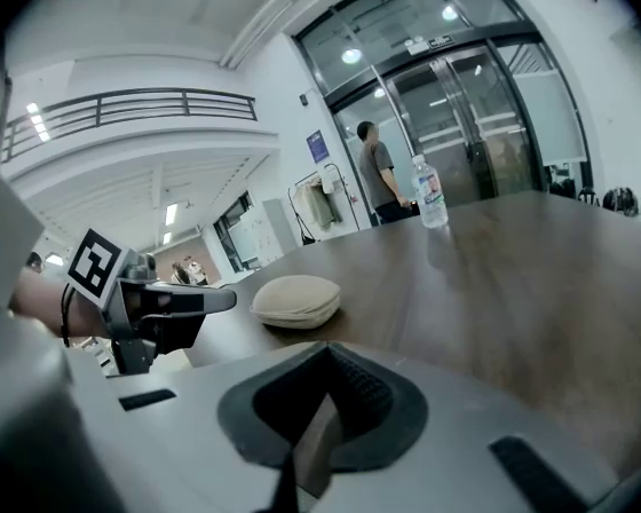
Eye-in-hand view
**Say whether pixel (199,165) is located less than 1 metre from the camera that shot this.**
No

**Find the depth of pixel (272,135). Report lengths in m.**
Relative to the camera, pixel (272,135) sits at a depth of 2.80 metres.

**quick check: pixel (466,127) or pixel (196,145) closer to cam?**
Of pixel (466,127) and pixel (196,145), the camera is closer to pixel (466,127).

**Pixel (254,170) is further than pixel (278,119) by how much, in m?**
Relative to pixel (278,119), pixel (254,170) is further back by 0.84 metres.

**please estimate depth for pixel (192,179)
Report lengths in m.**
Judging by eye, pixel (192,179) is 2.96 metres from the camera.

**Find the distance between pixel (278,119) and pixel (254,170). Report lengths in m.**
The direct distance between pixel (278,119) and pixel (254,170) works out to 1.23 metres.

